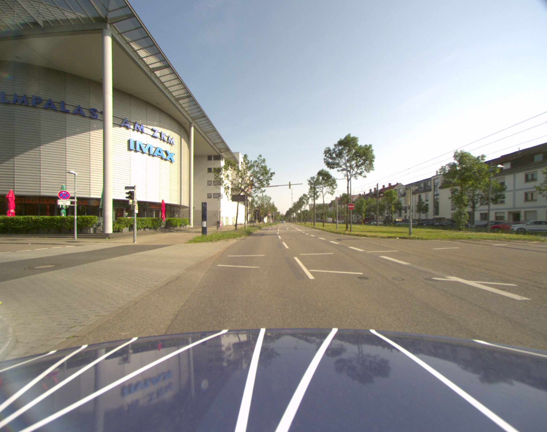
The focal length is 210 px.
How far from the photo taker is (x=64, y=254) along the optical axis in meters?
9.52

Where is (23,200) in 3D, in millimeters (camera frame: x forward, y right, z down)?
(20276, -25212, -1593)

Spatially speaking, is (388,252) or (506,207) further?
(506,207)

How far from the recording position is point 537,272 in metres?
7.32

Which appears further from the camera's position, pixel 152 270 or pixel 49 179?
pixel 49 179

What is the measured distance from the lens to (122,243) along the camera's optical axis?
13708 millimetres

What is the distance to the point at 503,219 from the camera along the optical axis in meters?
39.7

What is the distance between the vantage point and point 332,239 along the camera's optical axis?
73.0 feet

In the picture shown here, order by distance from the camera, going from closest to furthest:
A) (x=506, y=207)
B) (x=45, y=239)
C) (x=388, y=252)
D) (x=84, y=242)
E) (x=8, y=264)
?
(x=8, y=264) < (x=388, y=252) < (x=84, y=242) < (x=45, y=239) < (x=506, y=207)

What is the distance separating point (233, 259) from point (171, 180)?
25.6 metres

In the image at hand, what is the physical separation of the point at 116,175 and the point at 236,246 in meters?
19.6

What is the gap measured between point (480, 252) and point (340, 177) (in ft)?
44.0

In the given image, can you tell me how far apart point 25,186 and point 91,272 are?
2284 centimetres

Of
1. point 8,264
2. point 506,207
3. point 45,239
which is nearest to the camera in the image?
point 8,264

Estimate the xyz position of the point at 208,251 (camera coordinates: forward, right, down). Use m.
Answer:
(11.22, -3.51, 1.93)

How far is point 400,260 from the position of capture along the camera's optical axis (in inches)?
391

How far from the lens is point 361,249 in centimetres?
1374

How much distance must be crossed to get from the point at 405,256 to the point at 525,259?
431 centimetres

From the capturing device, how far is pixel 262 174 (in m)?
21.0

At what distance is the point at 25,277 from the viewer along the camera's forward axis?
554cm

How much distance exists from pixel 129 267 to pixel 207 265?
2640 mm

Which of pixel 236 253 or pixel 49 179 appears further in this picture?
pixel 49 179

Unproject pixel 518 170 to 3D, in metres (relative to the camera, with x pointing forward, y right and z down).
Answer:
(38.03, 40.88, -7.62)
